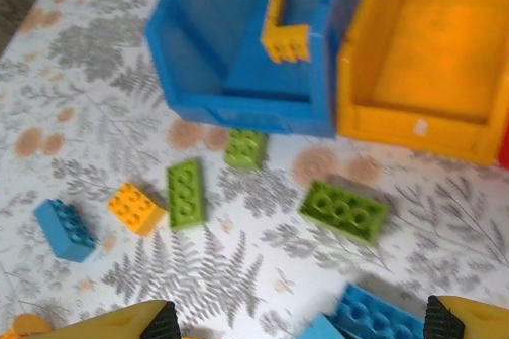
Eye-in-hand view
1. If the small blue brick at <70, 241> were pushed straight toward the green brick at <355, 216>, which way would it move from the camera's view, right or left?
Right
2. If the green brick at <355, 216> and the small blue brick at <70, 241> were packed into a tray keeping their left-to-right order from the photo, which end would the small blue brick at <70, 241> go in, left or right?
Left
